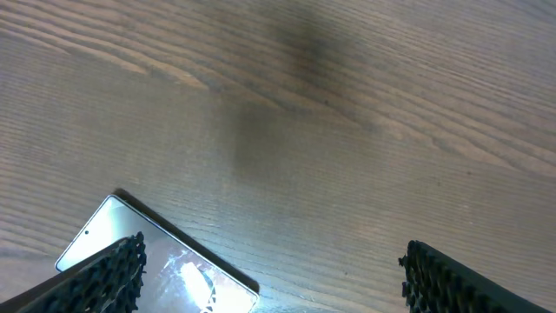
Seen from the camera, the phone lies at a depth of 9.8 in.
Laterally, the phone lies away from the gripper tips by 3.2 in left.
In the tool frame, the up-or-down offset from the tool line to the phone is 5.5 in down.
